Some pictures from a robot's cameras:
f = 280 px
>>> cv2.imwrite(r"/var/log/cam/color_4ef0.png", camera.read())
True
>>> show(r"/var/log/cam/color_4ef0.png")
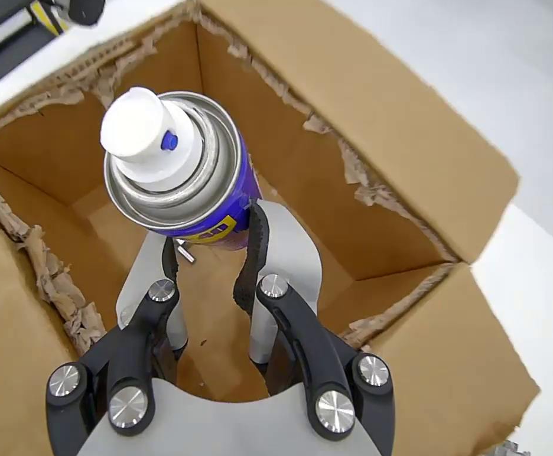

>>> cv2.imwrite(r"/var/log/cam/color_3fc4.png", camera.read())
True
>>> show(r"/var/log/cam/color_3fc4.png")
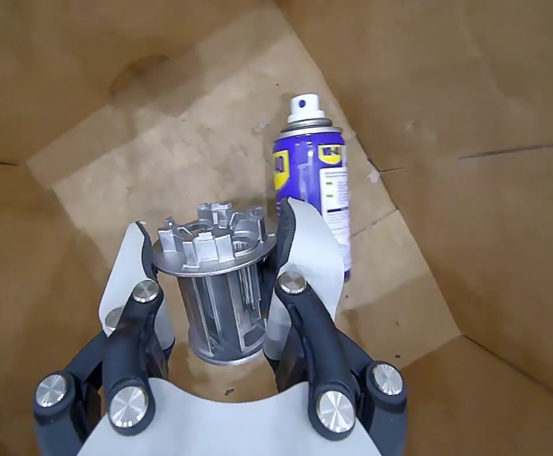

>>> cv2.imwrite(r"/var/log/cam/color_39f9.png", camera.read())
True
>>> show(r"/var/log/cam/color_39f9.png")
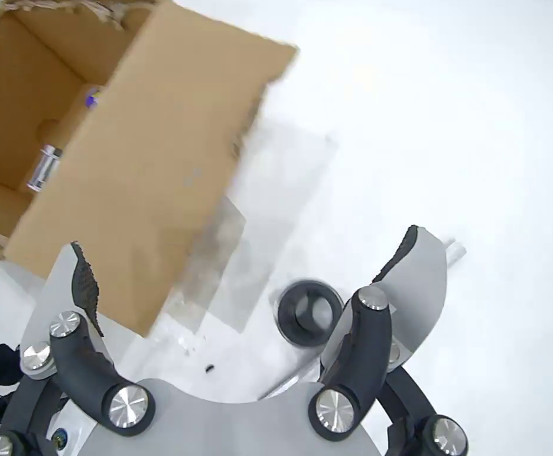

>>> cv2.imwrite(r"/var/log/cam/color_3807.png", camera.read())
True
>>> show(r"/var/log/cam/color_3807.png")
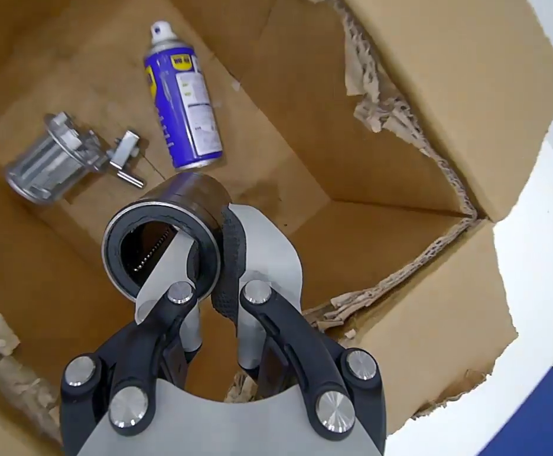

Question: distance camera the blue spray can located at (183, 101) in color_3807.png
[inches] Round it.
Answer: 8 inches

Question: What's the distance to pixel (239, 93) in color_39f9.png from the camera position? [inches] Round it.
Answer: 8 inches

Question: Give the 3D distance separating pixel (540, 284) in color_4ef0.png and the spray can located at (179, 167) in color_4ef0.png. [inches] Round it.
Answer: 19 inches

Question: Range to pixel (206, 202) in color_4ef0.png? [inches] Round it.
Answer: 3 inches

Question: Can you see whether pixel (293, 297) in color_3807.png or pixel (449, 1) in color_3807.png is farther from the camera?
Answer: pixel (449, 1) in color_3807.png

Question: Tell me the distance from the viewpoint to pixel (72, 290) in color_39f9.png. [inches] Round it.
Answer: 3 inches

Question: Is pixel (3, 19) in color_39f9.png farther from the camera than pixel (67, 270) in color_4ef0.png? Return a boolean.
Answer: true

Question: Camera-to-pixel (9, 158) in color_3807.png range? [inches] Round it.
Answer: 9 inches

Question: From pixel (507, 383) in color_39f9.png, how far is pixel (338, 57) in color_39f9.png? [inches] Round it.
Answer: 15 inches

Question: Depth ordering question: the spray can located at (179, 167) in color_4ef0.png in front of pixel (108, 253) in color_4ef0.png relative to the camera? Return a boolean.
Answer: true

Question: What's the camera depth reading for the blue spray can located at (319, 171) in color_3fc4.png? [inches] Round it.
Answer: 7 inches

